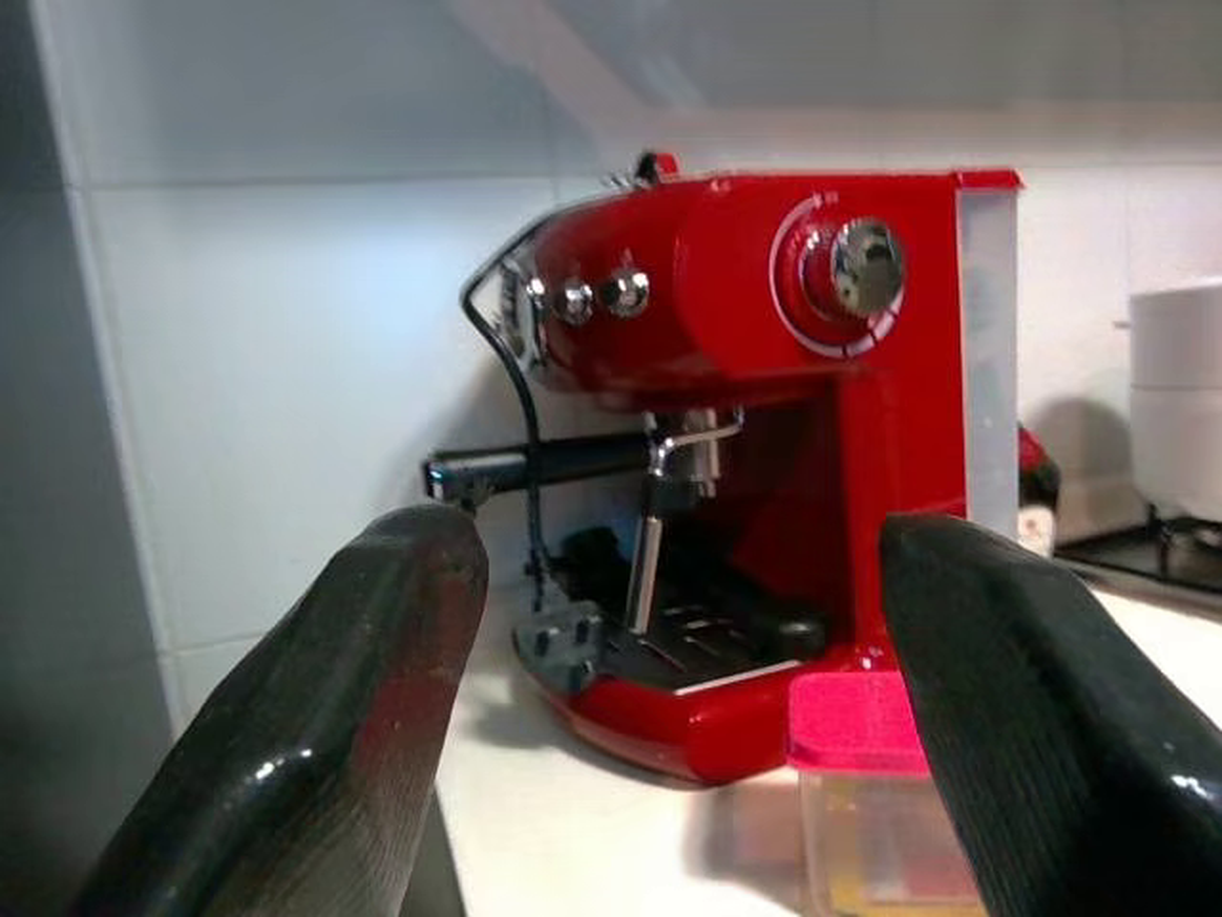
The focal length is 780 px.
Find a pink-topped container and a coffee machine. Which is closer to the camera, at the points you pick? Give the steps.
Pink-topped container: at (884, 858), depth ≈ 26.3 cm
Coffee machine: at (804, 333), depth ≈ 36.3 cm
Depths: 26.3 < 36.3
Closer to the camera: pink-topped container
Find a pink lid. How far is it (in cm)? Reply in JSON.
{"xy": [850, 717], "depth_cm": 28.0}
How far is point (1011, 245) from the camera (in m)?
0.415
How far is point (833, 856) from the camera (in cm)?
26.9
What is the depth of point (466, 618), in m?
0.093
